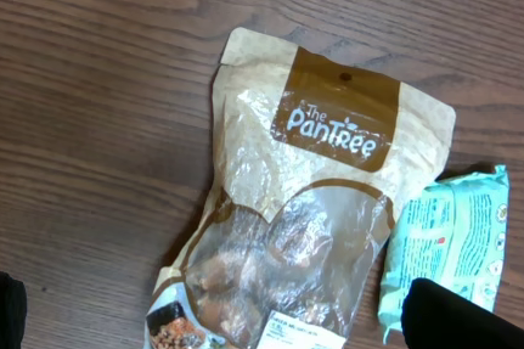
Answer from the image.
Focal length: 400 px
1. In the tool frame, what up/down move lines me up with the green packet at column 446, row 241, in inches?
3.6 down
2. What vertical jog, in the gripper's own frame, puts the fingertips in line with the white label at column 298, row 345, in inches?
5.8 down
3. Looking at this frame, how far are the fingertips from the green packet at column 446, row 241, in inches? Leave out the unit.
8.9
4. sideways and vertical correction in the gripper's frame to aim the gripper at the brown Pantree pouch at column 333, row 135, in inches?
3.0 right, then 0.8 down
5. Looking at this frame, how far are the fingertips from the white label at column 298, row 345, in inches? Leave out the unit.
7.4
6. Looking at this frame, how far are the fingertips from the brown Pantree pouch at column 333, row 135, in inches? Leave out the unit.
6.5
